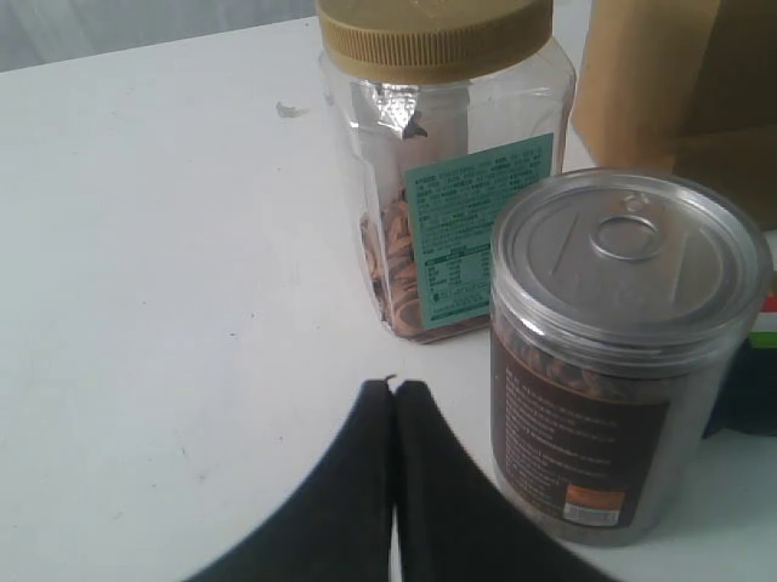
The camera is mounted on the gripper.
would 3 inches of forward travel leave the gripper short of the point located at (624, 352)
No.

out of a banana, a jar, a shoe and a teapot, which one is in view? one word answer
jar

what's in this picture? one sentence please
a dark gripper points at a white surface with a couple of food containers and some other items on the right.

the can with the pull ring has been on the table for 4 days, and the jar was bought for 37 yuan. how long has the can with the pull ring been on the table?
4 days

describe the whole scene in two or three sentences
a white tabletop is mostly empty on the left, with things grouped on the right. there's a clear jar with a gold lid and a green label, and in front of it a round can with a pull ring and a dark label. a brown object sits behind them, and a dark pointed gripper comes in from the bottom.

